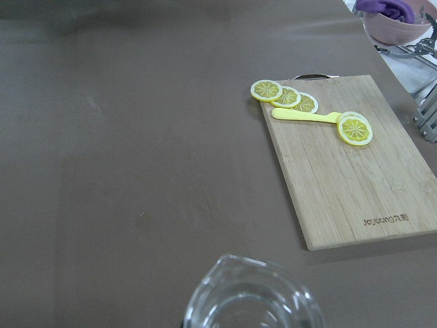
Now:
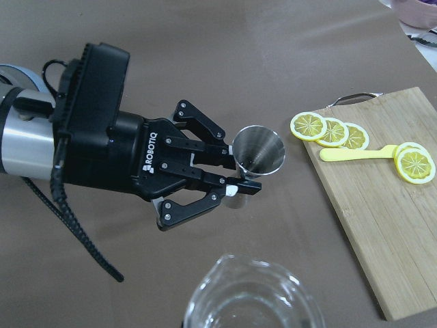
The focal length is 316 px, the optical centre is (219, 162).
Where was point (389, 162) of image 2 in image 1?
[333, 127]
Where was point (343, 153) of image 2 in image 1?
[293, 113]
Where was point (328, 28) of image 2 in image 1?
[300, 25]
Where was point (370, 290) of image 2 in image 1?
[298, 225]
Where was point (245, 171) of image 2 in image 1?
moved
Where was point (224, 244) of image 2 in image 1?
[172, 173]
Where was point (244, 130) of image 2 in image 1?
moved
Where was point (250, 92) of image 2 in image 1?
[221, 63]
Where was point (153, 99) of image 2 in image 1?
[133, 57]
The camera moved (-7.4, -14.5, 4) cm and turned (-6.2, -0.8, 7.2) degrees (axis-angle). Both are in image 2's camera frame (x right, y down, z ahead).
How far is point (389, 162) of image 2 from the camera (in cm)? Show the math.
Match in image 1: (333, 127)
Lens distortion: small
With the camera's turn undone = (333, 127) rotated by (6.2, 0.8, -7.2) degrees = (333, 77)
Shift in y = 77 - 162 = -85 px
Pixels from centre = 77 - 162 = -85 px
Depth = (focal length * move down - pixels from centre * move ahead) / shift = (316 * (-14.5) - (-85) * 4) / (-85) = (-4582 - (-340)) / (-85) = -4242 / (-85) = 49.9 cm
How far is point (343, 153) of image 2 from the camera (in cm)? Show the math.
Match in image 1: (293, 113)
Lens distortion: small
With the camera's turn undone = (293, 113) rotated by (6.2, 0.8, -7.2) degrees = (290, 68)
Shift in y = 68 - 153 = -85 px
Pixels from centre = 68 - 162 = -94 px
Depth = (focal length * move down - pixels from centre * move ahead) / shift = (316 * (-14.5) - (-94) * 4) / (-85) = (-4582 - (-376)) / (-85) = -4206 / (-85) = 49.5 cm
